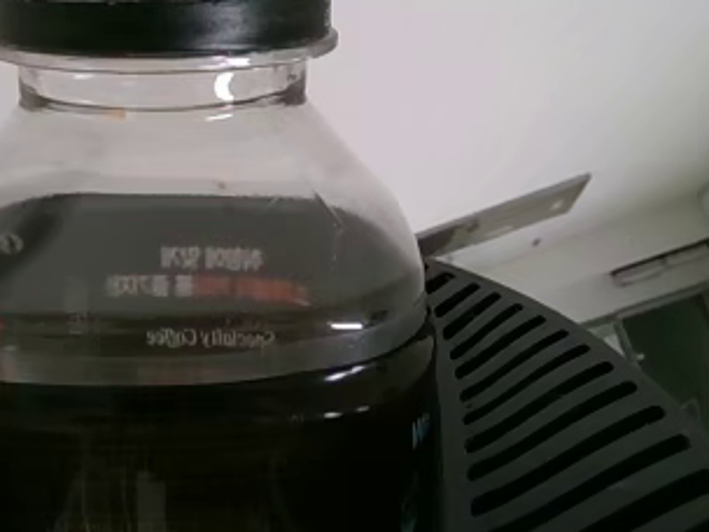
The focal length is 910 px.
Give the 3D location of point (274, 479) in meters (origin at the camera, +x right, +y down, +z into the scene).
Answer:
(-0.008, 0.020, 0.087)

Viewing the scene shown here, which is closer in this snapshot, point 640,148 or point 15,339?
point 15,339

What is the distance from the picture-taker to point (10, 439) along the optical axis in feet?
0.273

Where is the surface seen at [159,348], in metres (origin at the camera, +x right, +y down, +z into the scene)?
(-0.018, 0.008, 0.084)

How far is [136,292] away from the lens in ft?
0.281

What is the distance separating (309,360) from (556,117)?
1.227m

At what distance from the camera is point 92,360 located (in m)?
0.083

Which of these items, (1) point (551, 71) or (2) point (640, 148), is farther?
(2) point (640, 148)

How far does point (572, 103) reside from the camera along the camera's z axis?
124.0 centimetres

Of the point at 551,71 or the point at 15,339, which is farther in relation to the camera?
the point at 551,71

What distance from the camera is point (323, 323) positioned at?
0.295ft

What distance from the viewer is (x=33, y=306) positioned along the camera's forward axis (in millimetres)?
85

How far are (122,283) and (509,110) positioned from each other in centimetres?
115.0

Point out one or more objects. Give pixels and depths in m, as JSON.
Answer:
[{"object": "coffee bottle", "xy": [169, 484], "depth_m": 0.084}]

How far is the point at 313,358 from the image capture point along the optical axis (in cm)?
8.8

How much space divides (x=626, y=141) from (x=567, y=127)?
7.33 inches

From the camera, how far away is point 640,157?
5.157 feet
